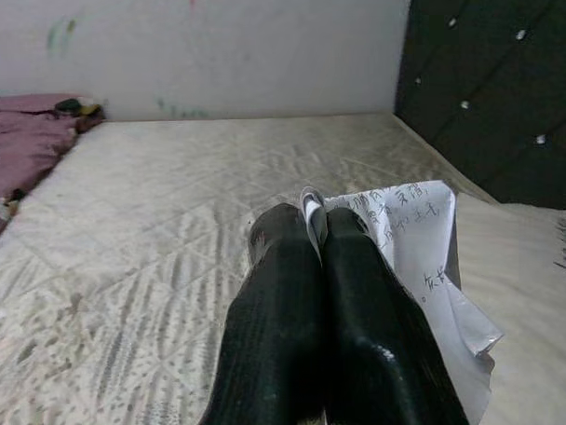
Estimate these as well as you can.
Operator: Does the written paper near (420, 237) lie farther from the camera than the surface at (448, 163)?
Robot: No.
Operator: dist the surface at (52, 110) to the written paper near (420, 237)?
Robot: 1.316 meters.
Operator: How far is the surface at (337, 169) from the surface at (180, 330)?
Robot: 0.609 meters.
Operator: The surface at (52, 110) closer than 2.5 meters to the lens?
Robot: Yes.
